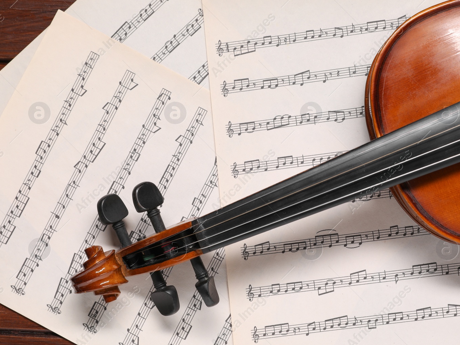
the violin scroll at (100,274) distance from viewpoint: 34.8 cm
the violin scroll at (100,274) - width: 4.2 cm
